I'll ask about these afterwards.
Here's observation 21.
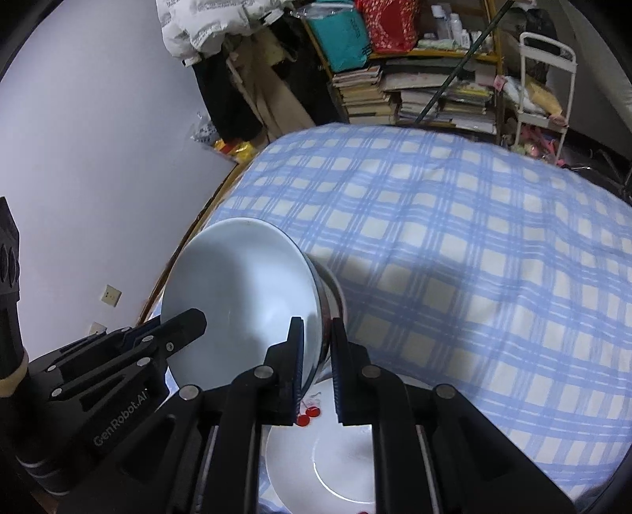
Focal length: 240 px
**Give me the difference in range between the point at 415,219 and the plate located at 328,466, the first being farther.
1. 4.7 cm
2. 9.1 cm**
2

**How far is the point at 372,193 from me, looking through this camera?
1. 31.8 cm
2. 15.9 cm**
1

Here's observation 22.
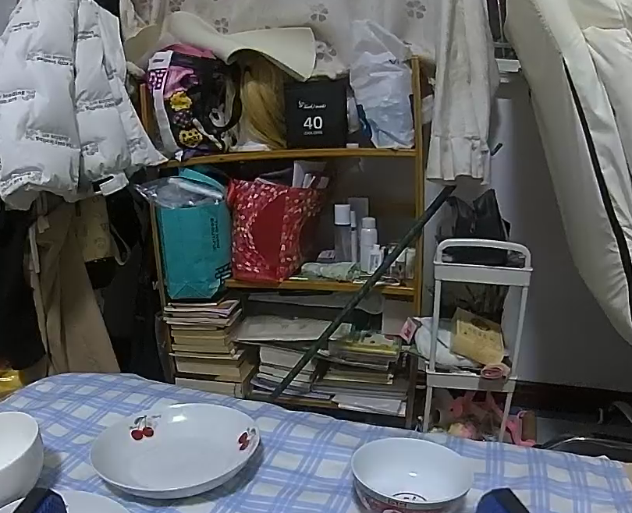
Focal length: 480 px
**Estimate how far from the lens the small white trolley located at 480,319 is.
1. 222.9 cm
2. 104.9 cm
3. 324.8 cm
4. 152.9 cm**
2

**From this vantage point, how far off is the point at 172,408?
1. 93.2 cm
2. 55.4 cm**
2

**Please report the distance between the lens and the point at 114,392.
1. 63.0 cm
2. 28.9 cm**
1

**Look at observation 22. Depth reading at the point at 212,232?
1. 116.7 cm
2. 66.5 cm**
1

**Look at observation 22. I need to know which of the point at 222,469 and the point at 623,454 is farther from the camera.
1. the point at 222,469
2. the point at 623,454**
2

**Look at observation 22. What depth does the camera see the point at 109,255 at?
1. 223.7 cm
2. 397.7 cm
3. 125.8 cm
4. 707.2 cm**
3

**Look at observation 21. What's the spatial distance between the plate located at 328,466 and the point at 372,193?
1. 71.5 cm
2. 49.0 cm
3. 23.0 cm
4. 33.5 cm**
4

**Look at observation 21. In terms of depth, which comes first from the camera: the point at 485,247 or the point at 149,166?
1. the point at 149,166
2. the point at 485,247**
2

